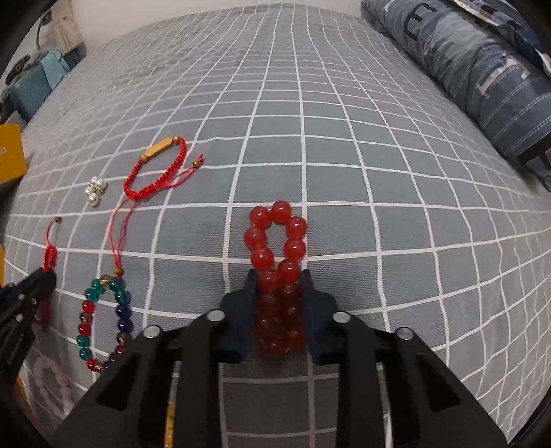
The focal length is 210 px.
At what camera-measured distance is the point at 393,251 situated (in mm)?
128

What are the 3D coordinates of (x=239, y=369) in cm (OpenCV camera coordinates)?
(-2.3, 7.8, 9.3)

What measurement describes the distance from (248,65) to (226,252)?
0.335 meters

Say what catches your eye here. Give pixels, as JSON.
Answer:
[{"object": "red bead bracelet", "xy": [275, 238]}]

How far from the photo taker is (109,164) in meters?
0.159

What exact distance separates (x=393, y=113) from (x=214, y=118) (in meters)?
0.220

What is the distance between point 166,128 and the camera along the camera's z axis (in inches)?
7.28

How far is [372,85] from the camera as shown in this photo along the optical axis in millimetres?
268

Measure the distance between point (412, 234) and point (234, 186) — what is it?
0.134m

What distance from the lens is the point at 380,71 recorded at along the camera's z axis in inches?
12.62

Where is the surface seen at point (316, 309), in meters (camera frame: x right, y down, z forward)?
(0.015, 0.037, 0.085)

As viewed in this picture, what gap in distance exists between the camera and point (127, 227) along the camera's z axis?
12.6 centimetres

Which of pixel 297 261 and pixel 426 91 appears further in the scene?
pixel 426 91

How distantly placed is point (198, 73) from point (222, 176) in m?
0.267

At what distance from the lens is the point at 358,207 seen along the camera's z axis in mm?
142

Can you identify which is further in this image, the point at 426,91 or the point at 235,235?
the point at 426,91

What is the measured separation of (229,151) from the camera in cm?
16.6

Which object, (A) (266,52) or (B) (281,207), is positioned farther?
(A) (266,52)
